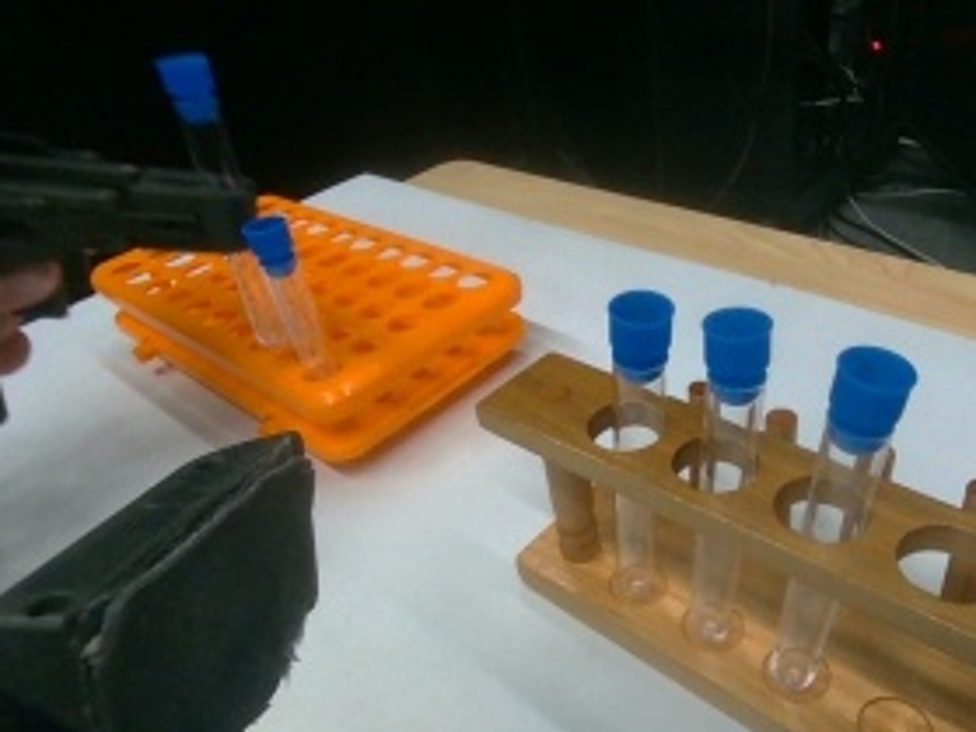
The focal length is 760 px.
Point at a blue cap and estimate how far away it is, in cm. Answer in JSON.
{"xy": [645, 306], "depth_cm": 19.0}
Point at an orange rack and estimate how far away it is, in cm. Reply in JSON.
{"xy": [421, 323], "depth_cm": 34.7}
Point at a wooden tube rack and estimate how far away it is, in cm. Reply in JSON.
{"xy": [963, 726], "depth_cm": 20.7}
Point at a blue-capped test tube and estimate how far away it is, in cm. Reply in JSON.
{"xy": [876, 380], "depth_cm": 15.3}
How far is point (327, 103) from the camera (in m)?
1.305
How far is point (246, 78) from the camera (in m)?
1.167
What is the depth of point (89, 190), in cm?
26.4
